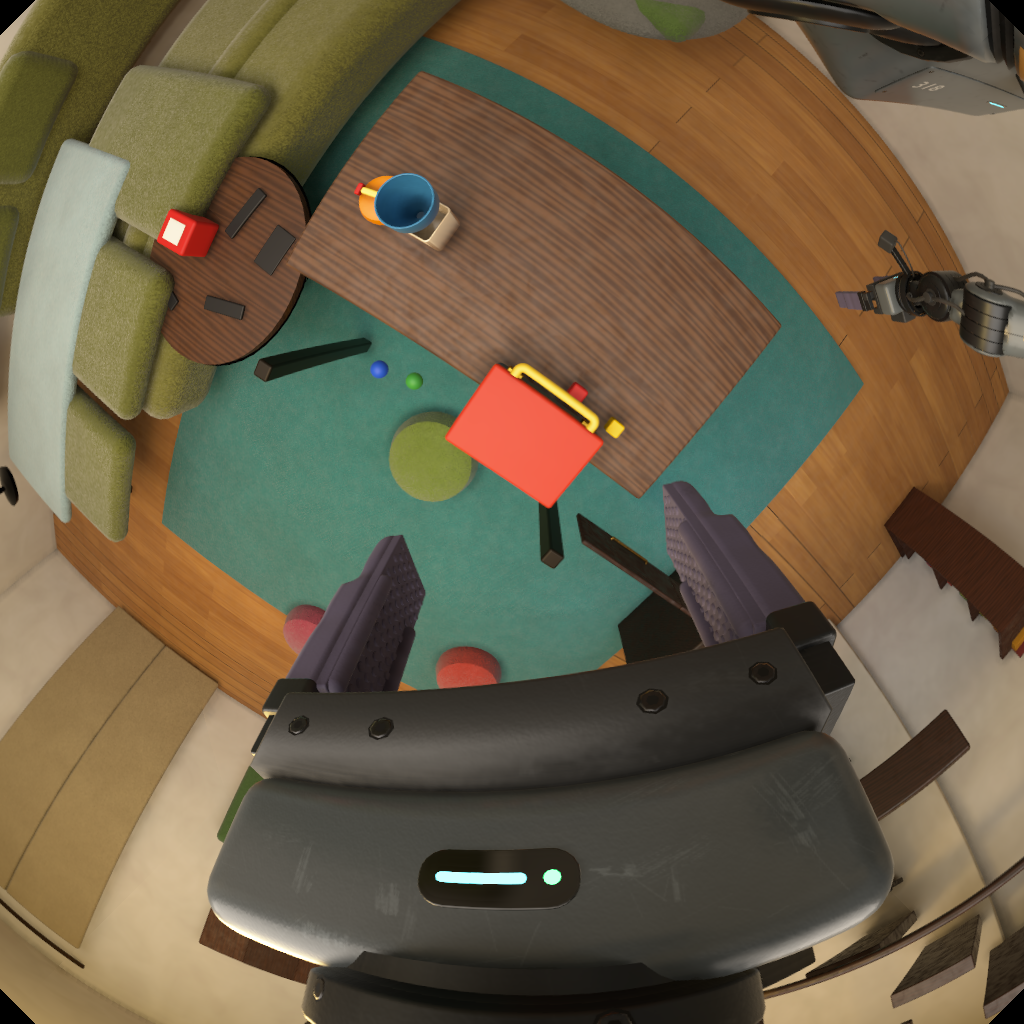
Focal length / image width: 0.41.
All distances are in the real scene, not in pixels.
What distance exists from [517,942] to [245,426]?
216.6cm

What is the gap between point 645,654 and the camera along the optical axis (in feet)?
5.88

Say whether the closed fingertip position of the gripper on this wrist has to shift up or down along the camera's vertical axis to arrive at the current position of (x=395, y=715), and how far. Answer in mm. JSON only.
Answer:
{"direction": "down", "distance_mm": 23}

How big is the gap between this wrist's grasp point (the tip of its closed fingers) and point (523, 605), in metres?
1.99

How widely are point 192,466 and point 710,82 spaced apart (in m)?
3.12

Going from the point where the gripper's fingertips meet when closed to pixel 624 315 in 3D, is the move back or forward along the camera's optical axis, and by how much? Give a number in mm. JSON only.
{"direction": "forward", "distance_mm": 629}

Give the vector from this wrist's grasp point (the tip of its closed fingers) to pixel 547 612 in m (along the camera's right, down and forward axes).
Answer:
(0.172, 0.500, 1.948)

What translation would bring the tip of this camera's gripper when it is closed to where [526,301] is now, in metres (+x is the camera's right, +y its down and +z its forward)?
(0.020, -0.437, 0.628)

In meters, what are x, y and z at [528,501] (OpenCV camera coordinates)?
(0.072, -0.046, 1.832)

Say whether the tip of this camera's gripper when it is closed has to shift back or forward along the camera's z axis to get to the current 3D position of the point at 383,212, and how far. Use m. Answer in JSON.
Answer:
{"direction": "forward", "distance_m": 0.386}

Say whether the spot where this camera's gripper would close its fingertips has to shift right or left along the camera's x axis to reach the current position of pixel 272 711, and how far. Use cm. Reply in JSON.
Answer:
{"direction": "left", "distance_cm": 6.4}

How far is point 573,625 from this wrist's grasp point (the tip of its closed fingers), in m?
2.09

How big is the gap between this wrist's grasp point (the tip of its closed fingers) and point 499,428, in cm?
67.8

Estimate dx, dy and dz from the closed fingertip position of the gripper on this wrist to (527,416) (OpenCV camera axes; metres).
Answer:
(0.021, -0.195, 0.642)

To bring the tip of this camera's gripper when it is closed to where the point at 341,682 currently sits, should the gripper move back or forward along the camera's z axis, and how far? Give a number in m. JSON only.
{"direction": "back", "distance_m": 0.063}

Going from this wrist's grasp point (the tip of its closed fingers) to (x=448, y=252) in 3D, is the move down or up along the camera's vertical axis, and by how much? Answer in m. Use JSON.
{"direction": "up", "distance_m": 0.538}

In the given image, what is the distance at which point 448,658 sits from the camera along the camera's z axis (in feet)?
7.16

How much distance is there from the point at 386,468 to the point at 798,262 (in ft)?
6.74

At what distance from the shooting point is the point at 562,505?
6.017 feet

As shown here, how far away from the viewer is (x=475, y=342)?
2.699 ft
